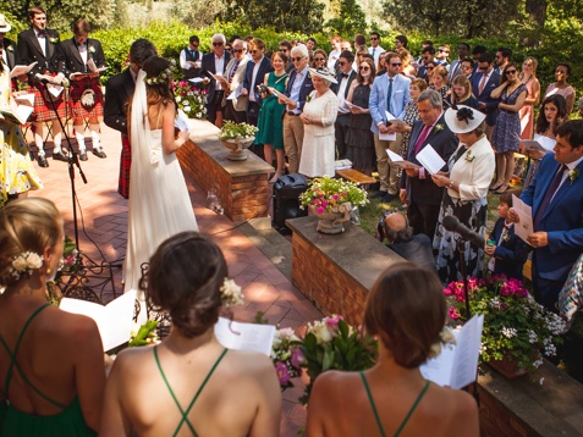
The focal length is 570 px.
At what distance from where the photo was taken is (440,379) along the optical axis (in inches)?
87.0

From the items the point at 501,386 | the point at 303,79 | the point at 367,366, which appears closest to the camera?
the point at 367,366

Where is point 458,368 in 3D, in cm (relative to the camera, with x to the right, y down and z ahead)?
(68, 60, 228)

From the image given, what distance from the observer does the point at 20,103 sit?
307 inches

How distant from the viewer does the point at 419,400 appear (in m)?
1.82

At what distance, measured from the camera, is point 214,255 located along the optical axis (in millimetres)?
2025

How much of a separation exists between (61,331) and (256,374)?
808 millimetres

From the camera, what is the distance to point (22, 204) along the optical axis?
244 centimetres

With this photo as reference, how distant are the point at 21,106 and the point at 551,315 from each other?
21.2 ft

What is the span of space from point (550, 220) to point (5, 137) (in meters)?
6.38

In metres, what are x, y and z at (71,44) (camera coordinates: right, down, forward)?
(-3.88, -3.09, 10.40)

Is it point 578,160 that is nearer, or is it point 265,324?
point 265,324

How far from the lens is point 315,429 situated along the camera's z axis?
1.94 metres

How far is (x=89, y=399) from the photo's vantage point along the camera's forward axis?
7.74ft

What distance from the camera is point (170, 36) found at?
1739 centimetres

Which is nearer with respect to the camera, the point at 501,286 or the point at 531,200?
the point at 501,286

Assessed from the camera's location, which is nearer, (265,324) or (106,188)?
(265,324)

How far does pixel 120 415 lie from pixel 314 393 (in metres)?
0.69

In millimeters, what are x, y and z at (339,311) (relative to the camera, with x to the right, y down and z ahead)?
(442, 853, 5246)

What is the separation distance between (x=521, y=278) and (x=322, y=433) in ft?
12.6

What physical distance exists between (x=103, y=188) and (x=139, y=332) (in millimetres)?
6317

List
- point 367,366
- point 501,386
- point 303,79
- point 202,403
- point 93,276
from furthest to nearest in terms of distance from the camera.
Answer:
point 303,79 → point 93,276 → point 501,386 → point 367,366 → point 202,403

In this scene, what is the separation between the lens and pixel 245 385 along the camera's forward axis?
2.00 m
